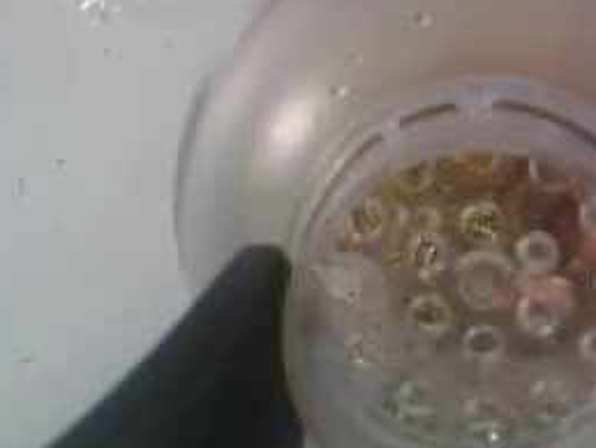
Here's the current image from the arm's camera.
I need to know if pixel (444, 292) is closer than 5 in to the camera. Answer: yes
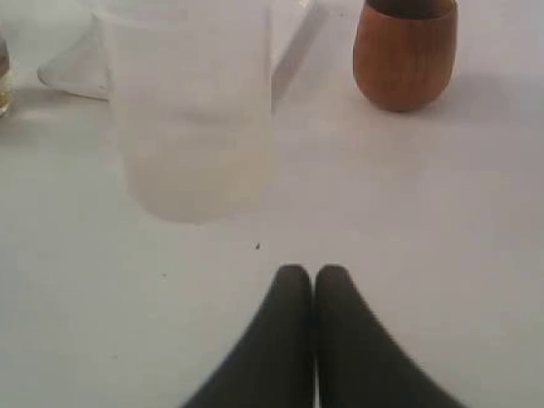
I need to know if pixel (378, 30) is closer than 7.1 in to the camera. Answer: no
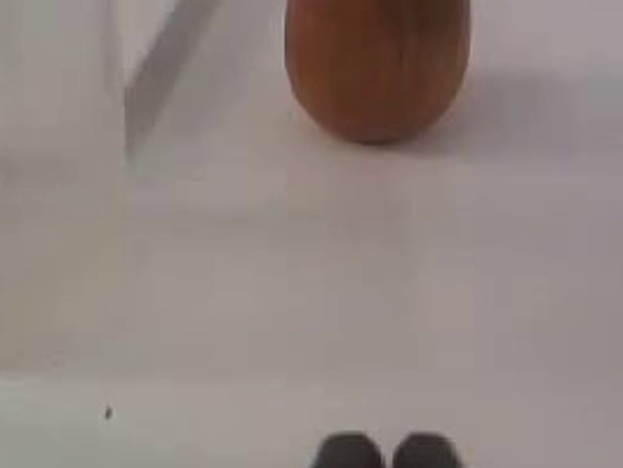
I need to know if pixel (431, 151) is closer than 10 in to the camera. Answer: no
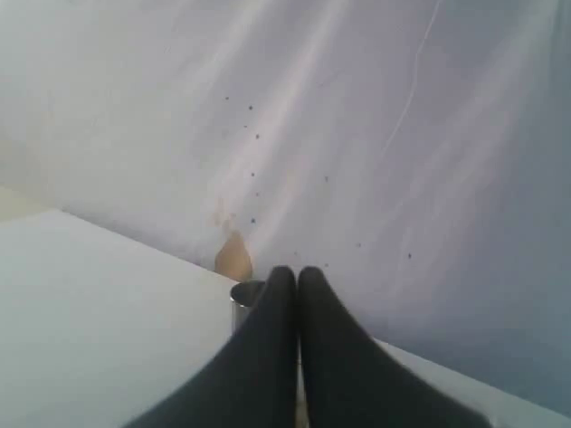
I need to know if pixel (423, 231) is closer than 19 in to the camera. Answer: no
